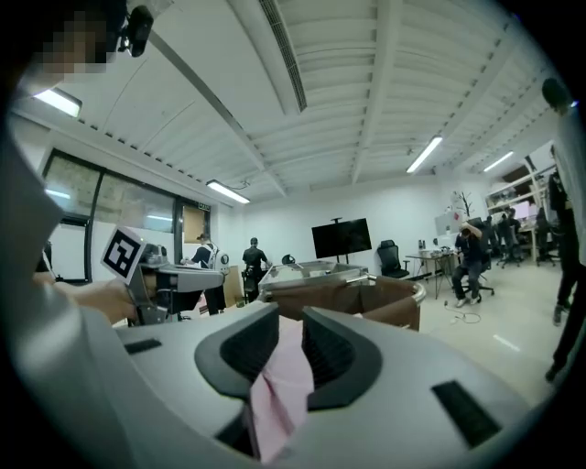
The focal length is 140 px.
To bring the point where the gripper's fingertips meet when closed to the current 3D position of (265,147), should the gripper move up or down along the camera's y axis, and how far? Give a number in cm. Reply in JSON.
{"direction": "up", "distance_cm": 151.9}

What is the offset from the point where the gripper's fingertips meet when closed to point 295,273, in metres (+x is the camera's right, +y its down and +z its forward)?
(0.026, 0.164, 0.639)

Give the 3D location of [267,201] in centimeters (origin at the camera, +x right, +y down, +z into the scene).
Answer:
(-69.3, -95.9, 390.6)

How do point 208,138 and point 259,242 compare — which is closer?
point 208,138

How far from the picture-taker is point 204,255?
2035mm

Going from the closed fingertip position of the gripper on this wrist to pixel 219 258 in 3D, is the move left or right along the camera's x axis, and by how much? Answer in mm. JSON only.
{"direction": "left", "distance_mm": 1171}

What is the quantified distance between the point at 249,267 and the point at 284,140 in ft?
8.294

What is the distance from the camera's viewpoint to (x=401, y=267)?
112.49 inches

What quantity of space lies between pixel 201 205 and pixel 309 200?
113.64 inches

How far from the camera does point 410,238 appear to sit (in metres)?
2.887

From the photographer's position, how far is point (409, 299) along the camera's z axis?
217 mm

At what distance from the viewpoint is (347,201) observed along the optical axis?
11.119ft

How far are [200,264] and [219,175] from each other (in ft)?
6.121

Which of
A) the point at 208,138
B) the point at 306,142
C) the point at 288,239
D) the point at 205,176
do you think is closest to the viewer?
the point at 208,138

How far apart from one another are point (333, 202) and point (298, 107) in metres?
2.618

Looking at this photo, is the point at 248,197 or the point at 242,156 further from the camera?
the point at 248,197

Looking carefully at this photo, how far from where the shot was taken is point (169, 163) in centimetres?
187.2

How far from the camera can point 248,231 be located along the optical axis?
12.980ft

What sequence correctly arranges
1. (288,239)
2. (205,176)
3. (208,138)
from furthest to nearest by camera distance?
(288,239)
(205,176)
(208,138)

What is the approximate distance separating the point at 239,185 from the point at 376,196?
351.1cm

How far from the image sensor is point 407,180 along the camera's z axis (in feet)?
9.837

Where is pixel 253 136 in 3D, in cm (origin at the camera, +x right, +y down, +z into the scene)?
(-58.4, -148.7, 179.9)

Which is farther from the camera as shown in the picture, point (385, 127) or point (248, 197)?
point (248, 197)

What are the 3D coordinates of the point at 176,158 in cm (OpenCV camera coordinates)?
(-202.8, -132.4, 183.2)

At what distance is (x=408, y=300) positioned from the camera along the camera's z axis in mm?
216

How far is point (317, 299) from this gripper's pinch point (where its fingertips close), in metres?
0.395

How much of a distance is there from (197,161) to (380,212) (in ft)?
13.757
